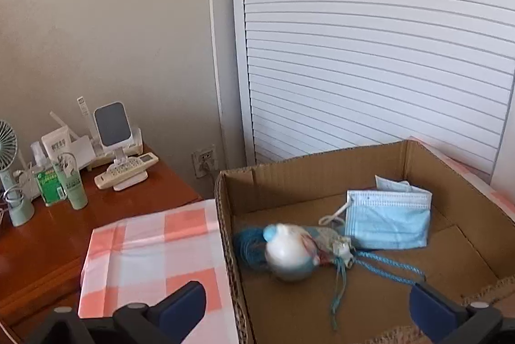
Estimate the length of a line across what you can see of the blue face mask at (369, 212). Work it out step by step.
Actual span: about 9.5 cm
Opposite edges: (337, 210), (430, 217)
Span in the image = sqrt((430 - 337)^2 + (217 - 210)^2) = 93 px
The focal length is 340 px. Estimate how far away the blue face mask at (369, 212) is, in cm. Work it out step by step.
Distance from the camera = focal length * actual span / span in the image = 340 * 9.5 / 93 = 34.7 cm
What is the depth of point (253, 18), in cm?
78.4
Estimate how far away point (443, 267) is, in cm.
31.5
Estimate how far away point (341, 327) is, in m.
0.27
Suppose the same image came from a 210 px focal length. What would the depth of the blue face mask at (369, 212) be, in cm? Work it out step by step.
Distance from the camera = focal length * actual span / span in the image = 210 * 9.5 / 93 = 21.5 cm
